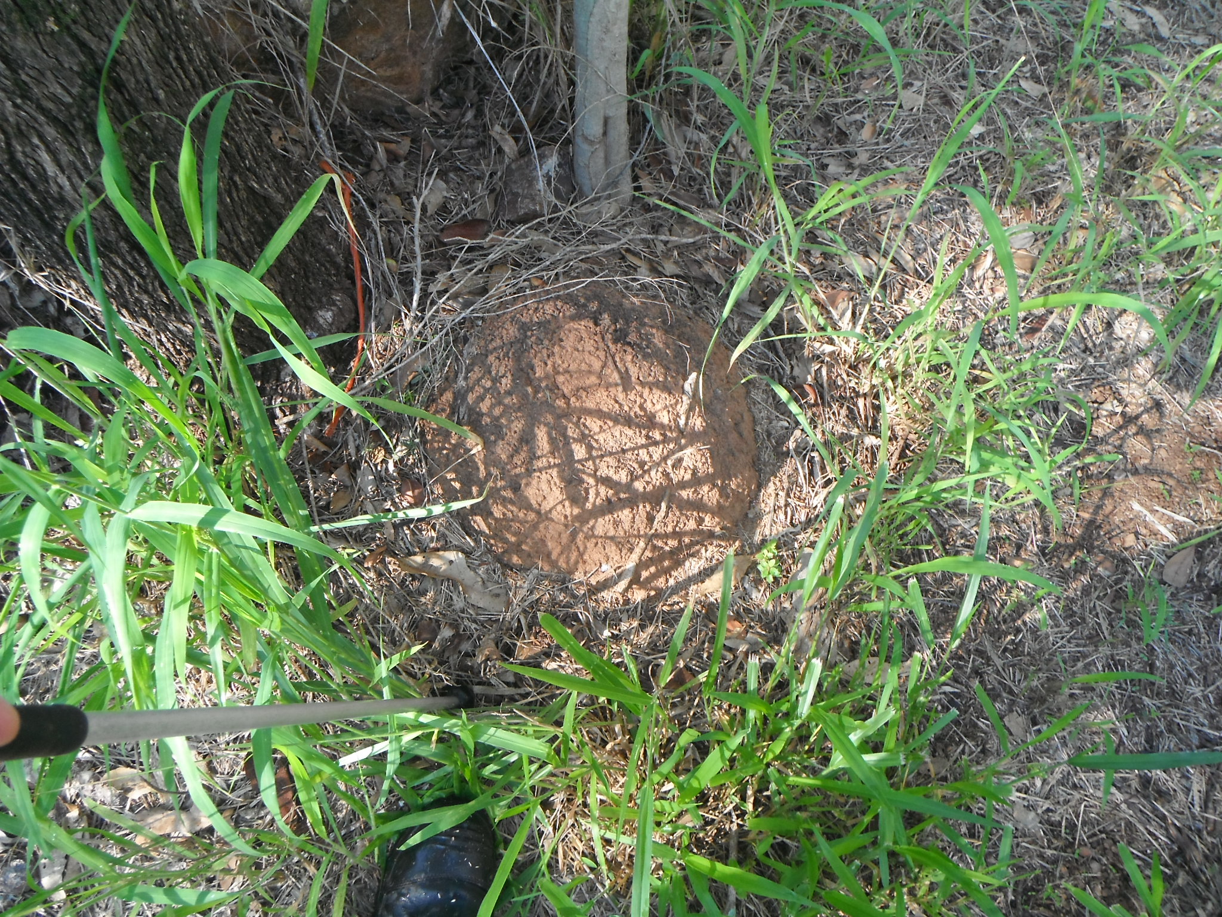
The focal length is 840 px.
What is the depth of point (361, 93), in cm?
81.1
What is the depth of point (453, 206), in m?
0.816
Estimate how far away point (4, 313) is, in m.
0.752
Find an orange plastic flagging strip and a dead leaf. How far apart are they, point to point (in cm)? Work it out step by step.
Orange plastic flagging strip: pixel (360, 289), depth ~ 77.8 cm
Dead leaf: pixel (459, 576), depth ~ 73.4 cm
Offset in the image plane ~ 27.9 cm
Depth offset = 77.8 - 73.4 = 4.4 cm
Distance = sqrt(offset in the image plane**2 + depth offset**2) = sqrt(27.9**2 + 4.4**2) = 28.2 cm
